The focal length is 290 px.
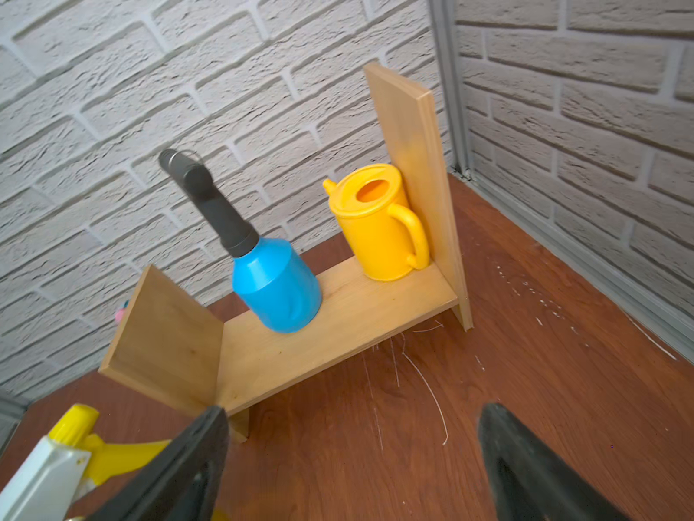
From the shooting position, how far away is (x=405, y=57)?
534mm

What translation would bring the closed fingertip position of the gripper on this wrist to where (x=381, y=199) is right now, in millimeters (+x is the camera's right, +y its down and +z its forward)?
(38, -117, 250)

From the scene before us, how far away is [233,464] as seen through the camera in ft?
1.417

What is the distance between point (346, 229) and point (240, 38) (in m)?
0.353

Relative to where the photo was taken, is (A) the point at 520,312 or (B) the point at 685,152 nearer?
(B) the point at 685,152

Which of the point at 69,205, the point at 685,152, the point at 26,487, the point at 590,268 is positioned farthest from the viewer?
the point at 69,205

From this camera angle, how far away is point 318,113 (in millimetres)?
555

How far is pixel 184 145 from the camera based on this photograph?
0.532m

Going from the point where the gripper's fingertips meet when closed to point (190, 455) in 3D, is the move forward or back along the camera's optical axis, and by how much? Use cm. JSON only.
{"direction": "back", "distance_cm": 2.2}

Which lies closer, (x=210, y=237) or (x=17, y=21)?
(x=17, y=21)

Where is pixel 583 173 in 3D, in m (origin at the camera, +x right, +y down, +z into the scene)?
(0.317, -0.109, 0.379)

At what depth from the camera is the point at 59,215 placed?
1.786 feet

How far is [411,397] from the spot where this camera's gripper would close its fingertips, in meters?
0.326

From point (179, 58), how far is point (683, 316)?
2.475ft

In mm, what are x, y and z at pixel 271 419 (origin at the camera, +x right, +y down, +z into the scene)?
(-115, 225, 453)

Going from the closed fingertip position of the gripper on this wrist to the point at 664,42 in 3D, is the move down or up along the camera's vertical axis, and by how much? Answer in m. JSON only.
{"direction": "up", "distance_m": 0.216}

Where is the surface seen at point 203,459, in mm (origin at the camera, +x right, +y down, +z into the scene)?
(-39, 50, 81)

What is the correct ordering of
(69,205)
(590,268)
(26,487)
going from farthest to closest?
(69,205), (590,268), (26,487)

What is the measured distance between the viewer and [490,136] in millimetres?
540

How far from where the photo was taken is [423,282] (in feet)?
1.280

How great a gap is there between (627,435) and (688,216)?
0.208 metres

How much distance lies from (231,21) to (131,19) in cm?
13.6

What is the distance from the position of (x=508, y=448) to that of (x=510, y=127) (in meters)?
0.525

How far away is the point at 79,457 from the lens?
162 mm

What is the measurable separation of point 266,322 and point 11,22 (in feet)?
1.654

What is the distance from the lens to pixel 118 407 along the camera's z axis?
2.033 ft
